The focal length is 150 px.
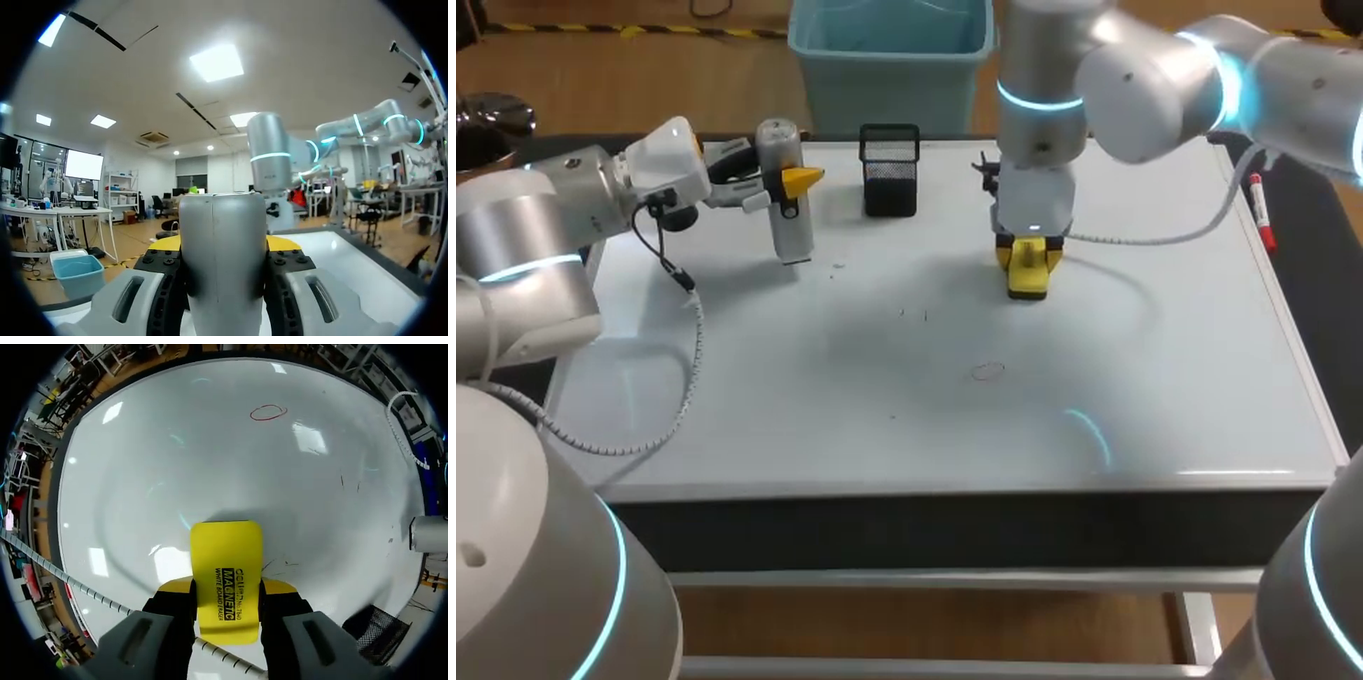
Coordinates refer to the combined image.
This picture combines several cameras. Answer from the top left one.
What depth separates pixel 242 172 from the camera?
5.151 metres

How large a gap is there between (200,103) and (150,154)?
3501 mm

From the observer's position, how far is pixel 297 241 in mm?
516

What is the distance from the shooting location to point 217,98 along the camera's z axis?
246.0 centimetres

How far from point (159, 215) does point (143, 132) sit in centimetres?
310.0

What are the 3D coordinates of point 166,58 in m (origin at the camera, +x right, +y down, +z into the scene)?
(-0.798, -1.499, 1.378)

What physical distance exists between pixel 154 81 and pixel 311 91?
8.725ft

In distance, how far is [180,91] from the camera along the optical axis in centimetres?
214.3

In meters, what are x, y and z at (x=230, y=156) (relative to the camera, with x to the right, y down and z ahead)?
(0.115, -0.579, 5.326)

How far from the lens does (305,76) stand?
1.733 m

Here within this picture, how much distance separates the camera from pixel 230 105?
270.3 centimetres

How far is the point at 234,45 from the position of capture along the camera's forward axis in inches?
49.08

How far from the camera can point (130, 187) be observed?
4250 millimetres

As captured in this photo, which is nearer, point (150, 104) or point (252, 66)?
point (252, 66)

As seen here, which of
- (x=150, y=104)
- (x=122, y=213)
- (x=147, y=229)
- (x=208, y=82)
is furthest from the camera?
(x=122, y=213)

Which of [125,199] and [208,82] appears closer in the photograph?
[208,82]

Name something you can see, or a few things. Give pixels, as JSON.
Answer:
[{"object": "probe", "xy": [222, 280]}]

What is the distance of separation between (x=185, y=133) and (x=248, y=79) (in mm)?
2466
